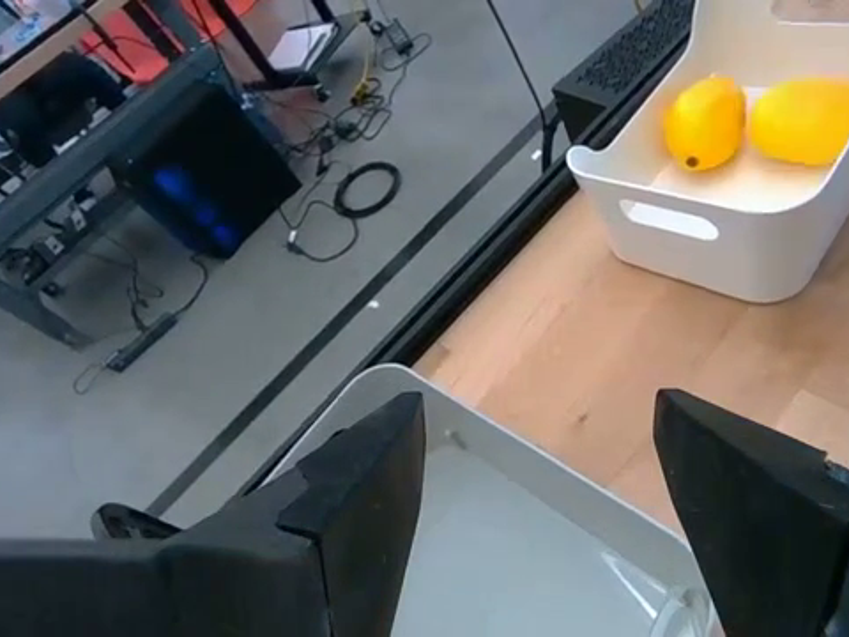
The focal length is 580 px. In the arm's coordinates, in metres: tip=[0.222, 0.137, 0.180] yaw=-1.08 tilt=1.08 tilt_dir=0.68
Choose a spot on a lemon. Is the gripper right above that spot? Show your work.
Lemon: at (704, 115)
Spot straight below the gripper: below the picture
Error right in the picture ≈ 0.089 m
Error up in the picture ≈ 0.278 m
Picture right, in the arm's axes = (cos(yaw), sin(yaw)) = (cos(-1.08), sin(-1.08)) = (0.471, -0.882)
Picture up, in the arm's axes = (-sin(yaw), cos(yaw)) = (0.882, 0.471)
Move = error right × picture right + error up × picture up = 0.089 × (0.471, -0.882) + 0.278 × (0.882, 0.471) = (0.287, 0.052) m
Goal = tip + move = (0.222, 0.137) + (0.287, 0.052) = (0.509, 0.189) m
Distance to move = √(0.287² + 0.052²) = 0.292 m
Lined up (within 0.02 m)? 0.292 ≥ 0.02, so no
